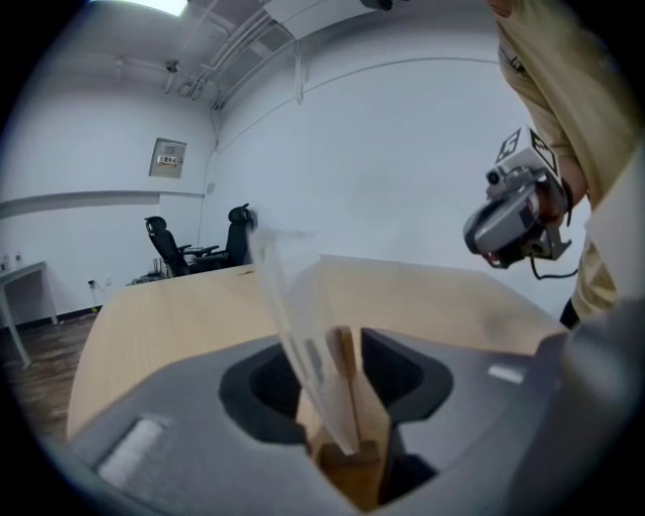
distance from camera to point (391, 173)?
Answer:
~72.6 cm
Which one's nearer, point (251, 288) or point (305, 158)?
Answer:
point (251, 288)
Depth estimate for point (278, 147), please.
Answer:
~110.5 cm
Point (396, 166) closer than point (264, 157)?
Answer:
yes
